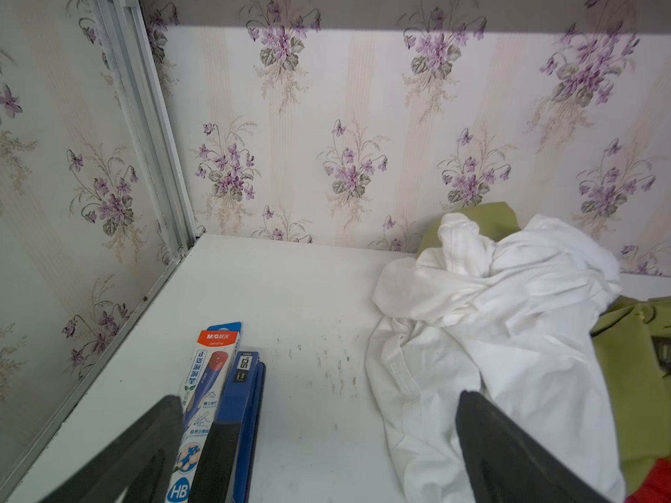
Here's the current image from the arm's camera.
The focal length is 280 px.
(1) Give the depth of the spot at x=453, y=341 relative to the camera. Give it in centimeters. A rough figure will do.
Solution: 30 cm.
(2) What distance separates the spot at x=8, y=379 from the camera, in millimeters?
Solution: 277 mm.
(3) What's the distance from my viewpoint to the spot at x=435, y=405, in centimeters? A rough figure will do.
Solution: 28 cm.
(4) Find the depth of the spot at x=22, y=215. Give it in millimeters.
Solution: 279 mm.
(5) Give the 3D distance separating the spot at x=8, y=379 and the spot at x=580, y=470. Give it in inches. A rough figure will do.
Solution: 21 in.
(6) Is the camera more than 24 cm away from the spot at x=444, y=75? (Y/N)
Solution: Y.
